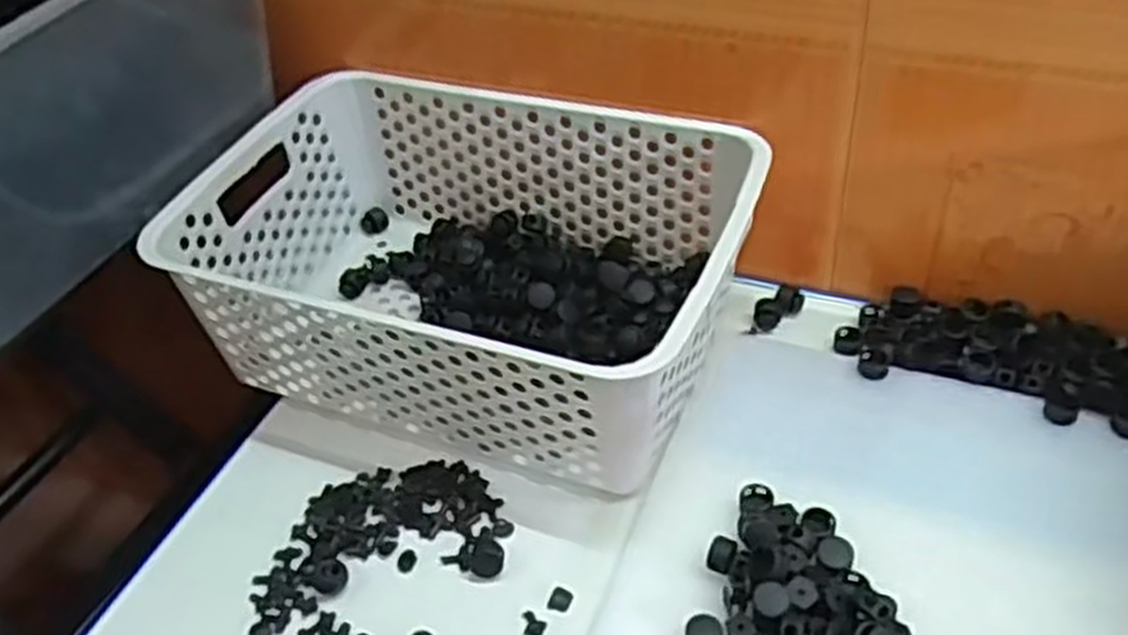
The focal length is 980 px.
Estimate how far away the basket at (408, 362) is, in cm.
57.4
